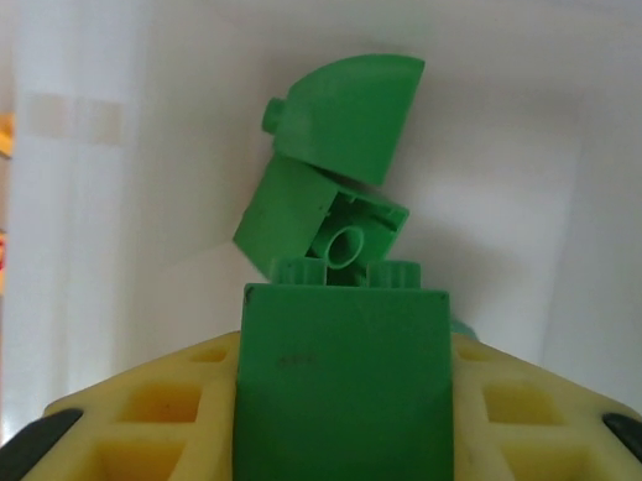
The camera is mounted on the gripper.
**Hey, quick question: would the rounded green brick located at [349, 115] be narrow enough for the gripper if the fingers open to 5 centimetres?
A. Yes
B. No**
A.

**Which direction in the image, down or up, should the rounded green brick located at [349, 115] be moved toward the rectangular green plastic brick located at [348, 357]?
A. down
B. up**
A.

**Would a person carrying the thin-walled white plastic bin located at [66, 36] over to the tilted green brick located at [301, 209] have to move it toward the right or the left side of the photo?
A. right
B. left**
A.

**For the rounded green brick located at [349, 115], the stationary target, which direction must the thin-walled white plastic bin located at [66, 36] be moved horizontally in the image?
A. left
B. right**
B.

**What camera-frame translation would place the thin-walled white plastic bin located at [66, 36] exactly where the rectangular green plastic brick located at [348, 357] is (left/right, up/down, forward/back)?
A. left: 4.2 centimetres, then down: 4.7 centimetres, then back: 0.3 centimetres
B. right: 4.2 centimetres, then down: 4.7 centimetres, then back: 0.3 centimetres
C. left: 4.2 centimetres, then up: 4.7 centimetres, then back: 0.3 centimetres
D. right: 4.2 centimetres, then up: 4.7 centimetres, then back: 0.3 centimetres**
B.

